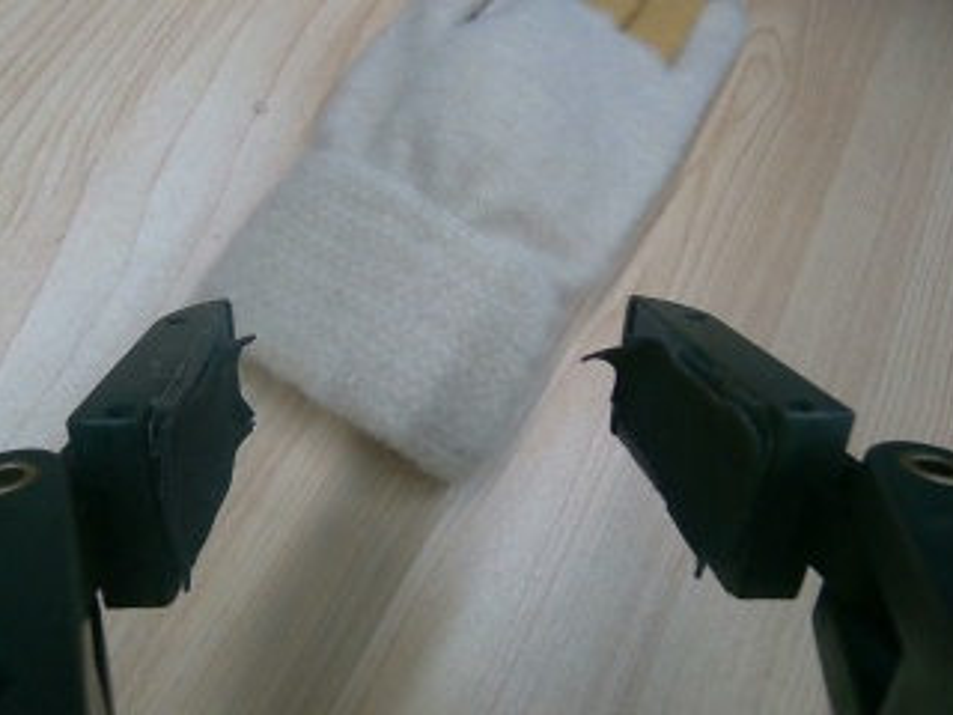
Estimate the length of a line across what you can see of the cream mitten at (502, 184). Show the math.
Real size ~ 8.4 cm
Opposite edges: (343, 84), (620, 259)
Size in pixels = sqrt((620 - 343)**2 + (259 - 84)**2) = 328 px
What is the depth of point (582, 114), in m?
0.164
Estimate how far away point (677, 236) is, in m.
0.182
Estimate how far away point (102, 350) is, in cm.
14.8
